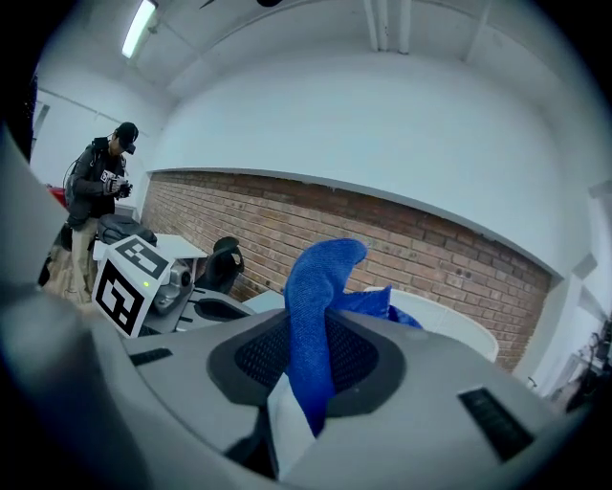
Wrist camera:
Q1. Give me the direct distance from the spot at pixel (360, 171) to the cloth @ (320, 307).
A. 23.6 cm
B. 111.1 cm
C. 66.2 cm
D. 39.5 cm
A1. C

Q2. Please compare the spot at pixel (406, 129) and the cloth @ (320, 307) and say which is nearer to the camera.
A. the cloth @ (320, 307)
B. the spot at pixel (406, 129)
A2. A

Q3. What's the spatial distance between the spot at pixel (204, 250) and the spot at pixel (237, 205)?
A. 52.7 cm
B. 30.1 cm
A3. A

